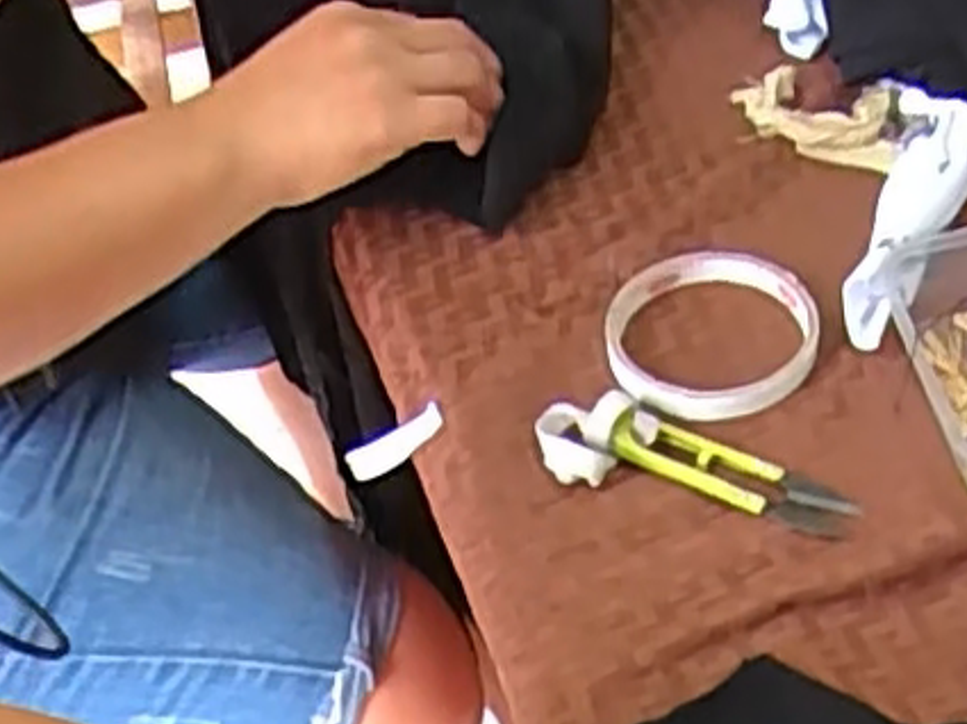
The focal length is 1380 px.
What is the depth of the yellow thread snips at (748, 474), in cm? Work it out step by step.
Endpoints: (613, 430), (846, 526)
Physical size ≈ 9.4 cm
Size in pixels = √((846 - 613)² + (526 - 430)²) = 252 px
Depth = focal length · physical size / size in pixels = 1380 · 9.4 / 252 = 51.5 cm
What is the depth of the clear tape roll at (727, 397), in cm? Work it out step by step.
Endpoints: (603, 336), (820, 336)
Physical size ≈ 8.8 cm
Size in pixels = 820 - 603 = 217 px
Depth = focal length · physical size / size in pixels = 1380 · 8.8 / 217 = 56.0 cm
